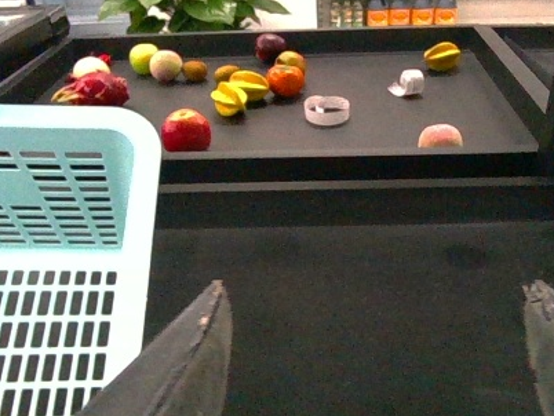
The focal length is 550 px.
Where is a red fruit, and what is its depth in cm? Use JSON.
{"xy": [98, 88], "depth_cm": 119.4}
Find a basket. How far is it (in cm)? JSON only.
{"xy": [19, 207], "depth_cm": 44.4}
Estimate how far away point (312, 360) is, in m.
0.646
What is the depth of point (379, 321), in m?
0.695
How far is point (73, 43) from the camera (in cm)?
153.6
